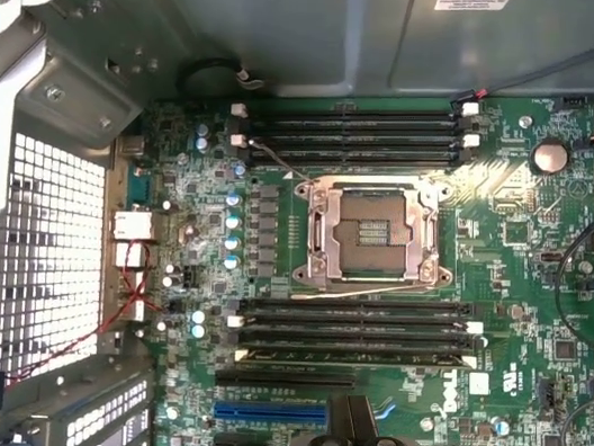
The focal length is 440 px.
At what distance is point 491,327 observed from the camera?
27.6cm

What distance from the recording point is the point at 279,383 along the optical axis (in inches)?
11.01

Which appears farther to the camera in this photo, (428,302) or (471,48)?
(428,302)

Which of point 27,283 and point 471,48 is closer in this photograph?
point 27,283

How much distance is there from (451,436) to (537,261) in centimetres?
12.3

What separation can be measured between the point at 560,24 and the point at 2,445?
12.08 inches

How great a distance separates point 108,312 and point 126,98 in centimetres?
12.8

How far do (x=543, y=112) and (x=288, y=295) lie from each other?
0.21 meters

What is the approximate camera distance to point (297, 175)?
29.7 cm

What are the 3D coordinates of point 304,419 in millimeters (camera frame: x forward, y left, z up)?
(276, -5, -124)

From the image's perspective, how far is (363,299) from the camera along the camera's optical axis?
284 millimetres

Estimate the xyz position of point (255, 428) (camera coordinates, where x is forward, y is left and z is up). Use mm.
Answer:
(284, 27, -134)

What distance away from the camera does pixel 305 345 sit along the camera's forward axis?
0.28m

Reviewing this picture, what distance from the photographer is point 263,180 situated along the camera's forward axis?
299mm

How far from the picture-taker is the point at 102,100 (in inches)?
8.87

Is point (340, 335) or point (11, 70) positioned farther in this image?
point (340, 335)

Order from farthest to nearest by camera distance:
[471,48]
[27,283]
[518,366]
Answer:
[518,366] → [471,48] → [27,283]

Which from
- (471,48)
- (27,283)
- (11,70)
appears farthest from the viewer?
(471,48)

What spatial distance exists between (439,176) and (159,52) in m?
0.18

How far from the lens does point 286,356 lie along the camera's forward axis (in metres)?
0.28

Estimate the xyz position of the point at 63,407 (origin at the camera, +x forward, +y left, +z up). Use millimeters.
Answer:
(201, 107, -84)

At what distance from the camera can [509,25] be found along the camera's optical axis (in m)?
0.21

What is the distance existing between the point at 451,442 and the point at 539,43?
0.775 feet
